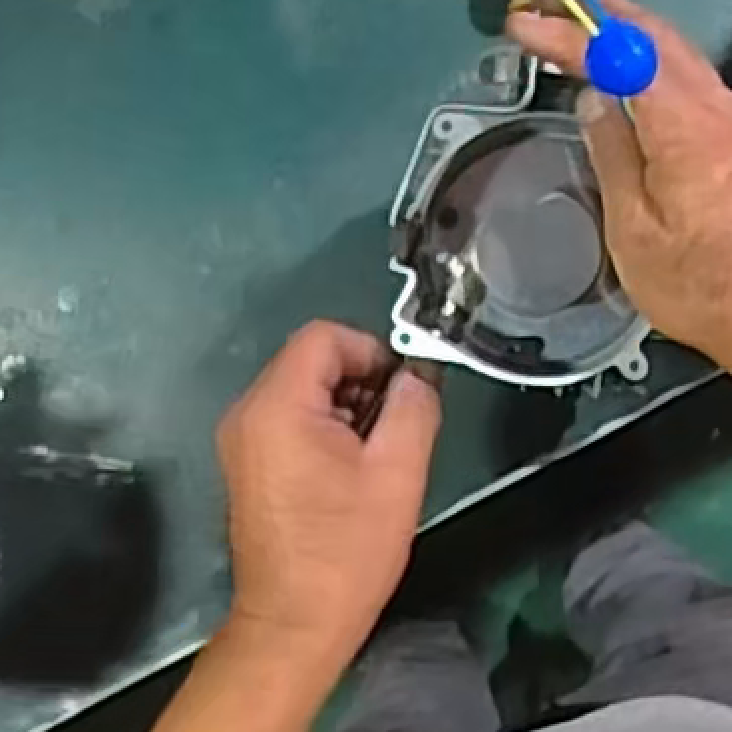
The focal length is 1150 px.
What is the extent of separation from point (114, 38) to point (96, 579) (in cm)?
31.9

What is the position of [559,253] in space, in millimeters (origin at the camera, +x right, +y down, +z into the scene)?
(81, -47, 472)

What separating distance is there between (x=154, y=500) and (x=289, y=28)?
0.944 ft

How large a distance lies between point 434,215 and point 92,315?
0.903 ft

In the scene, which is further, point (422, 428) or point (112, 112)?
point (112, 112)

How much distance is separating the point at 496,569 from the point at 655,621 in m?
0.50

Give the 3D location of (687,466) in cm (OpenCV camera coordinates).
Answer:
(38.7, 12.0, 136.8)

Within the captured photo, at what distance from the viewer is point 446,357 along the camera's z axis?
0.47 m

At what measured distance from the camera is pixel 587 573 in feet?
3.93

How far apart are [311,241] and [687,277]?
0.30 metres

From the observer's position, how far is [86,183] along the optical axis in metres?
0.69

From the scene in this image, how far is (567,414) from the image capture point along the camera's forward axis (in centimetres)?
66.8

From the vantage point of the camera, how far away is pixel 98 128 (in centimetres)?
68.4

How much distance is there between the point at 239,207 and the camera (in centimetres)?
67.8

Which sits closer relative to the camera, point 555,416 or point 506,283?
point 506,283

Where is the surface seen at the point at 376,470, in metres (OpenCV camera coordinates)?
(0.005, 0.040, 0.448)

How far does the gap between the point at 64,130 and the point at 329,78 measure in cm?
16.0

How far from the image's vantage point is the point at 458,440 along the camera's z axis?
67.6 centimetres

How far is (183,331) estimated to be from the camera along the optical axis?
2.243 ft

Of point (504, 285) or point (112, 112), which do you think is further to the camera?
point (112, 112)

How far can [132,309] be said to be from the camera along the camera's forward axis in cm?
69.1
